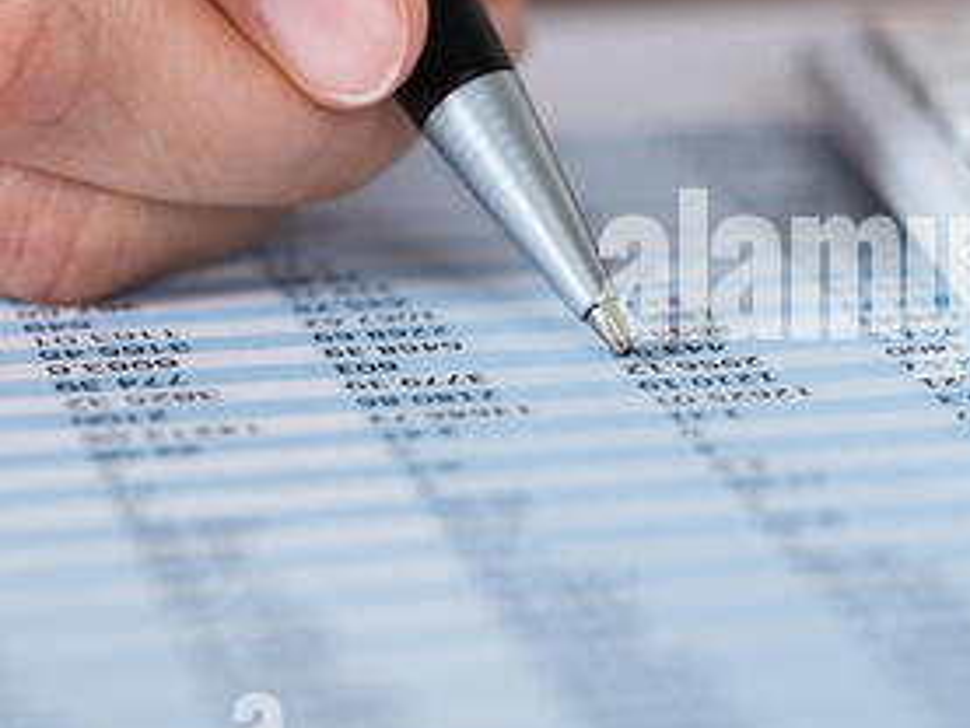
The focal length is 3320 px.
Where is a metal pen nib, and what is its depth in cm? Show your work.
Pixel: (527, 194)
Endpoints: (460, 89), (628, 351)
Span in the image = sqrt((628 - 460)^2 + (351 - 89)^2) = 311 px
Physical span ≈ 2.6 cm
Distance = focal length * physical span / span in the image = 3320 * 2.6 / 311 = 27.8 cm
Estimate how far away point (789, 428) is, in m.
0.26
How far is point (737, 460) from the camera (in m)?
0.26
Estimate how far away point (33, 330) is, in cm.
27.9
